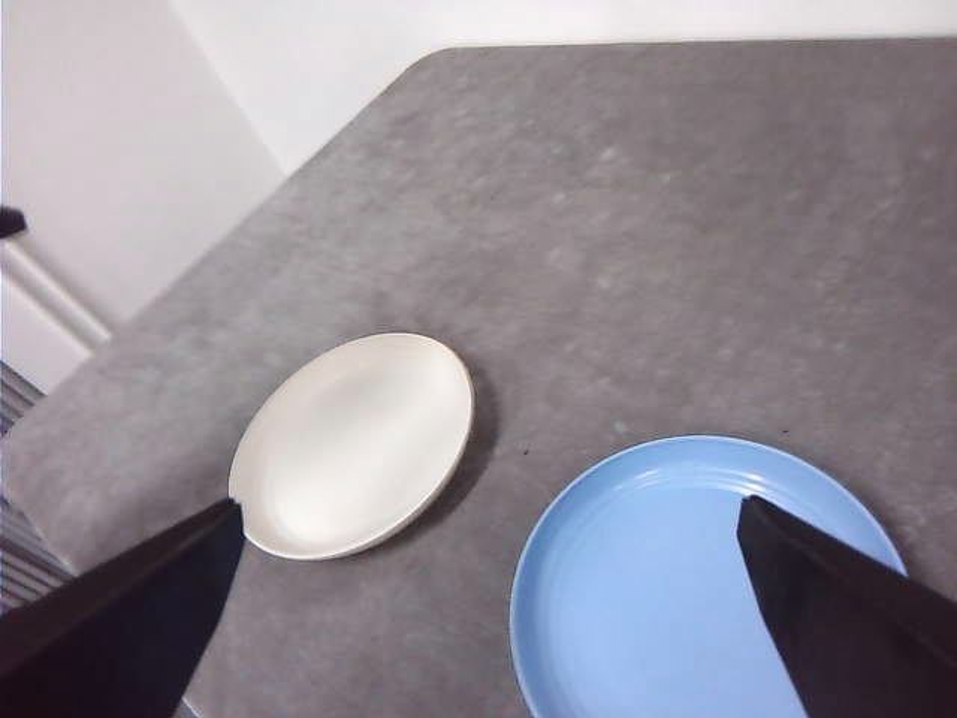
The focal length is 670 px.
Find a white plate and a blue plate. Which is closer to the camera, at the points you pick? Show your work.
White plate: pixel (356, 440), depth: about 53.2 cm
Blue plate: pixel (673, 585), depth: about 37.5 cm
Compare the depths: 37.5 < 53.2
Closer: blue plate
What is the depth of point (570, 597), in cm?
38.9
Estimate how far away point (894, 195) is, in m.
0.500
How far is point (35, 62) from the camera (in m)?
1.089
